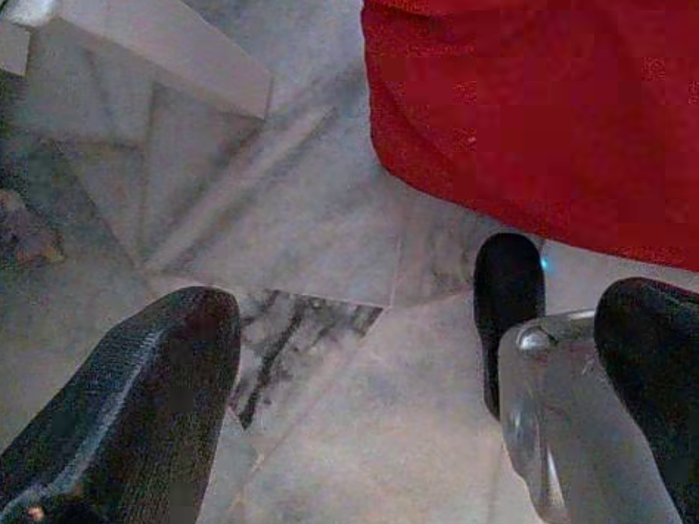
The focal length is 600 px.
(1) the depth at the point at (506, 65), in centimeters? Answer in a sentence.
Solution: Seen from the camera, the point at (506, 65) lies at a depth of 33.5 cm.
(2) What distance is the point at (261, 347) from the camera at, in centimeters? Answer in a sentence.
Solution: The point at (261, 347) is at a depth of 67.1 cm.
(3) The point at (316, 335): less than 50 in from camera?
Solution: yep
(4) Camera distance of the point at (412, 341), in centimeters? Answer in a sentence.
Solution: In this image, the depth of the point at (412, 341) is roughly 63.5 cm.
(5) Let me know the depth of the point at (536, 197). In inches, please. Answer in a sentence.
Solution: The estimated depth of the point at (536, 197) from the camera is 17.3 in.
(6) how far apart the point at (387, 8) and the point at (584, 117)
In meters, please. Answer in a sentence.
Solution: The estimated distance from the point at (584, 117) to the point at (387, 8) is 0.132 m.
